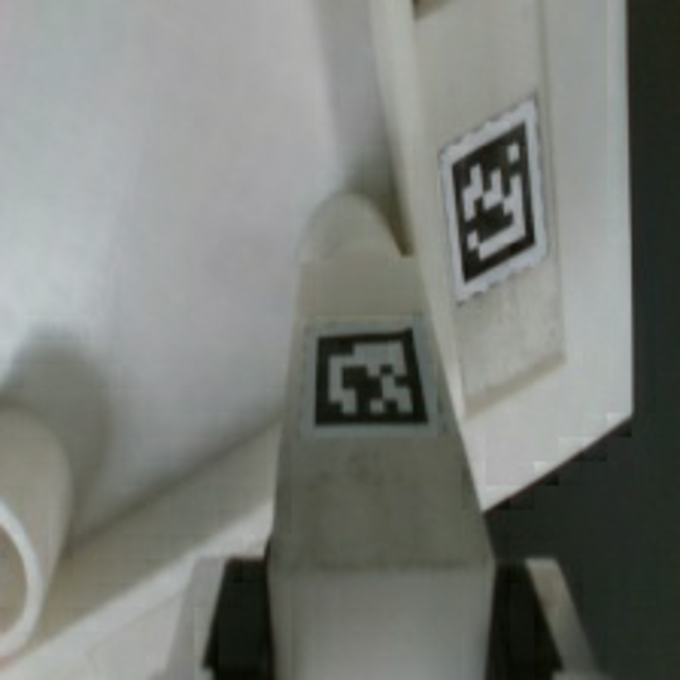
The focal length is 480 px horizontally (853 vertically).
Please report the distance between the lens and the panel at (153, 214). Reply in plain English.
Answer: The range from the camera to the panel at (153, 214) is 14.3 centimetres.
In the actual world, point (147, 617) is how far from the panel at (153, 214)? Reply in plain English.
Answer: Point (147, 617) and the panel at (153, 214) sit about 6.8 centimetres from each other.
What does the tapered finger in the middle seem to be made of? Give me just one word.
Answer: Plastic
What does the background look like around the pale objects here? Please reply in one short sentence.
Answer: There is a smooth whitish surface on the left and a dark grey area on the right.
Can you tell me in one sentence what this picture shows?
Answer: It is a blurry close-up of a pale gripper finger with a square black-and-white marker on it, beside a whitish piece bearing another such marker and a hollow, rounded pale object at the left edge.
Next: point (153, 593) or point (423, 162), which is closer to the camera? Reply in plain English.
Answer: When point (153, 593) and point (423, 162) are compared by distance to the camera, the closer is point (423, 162).
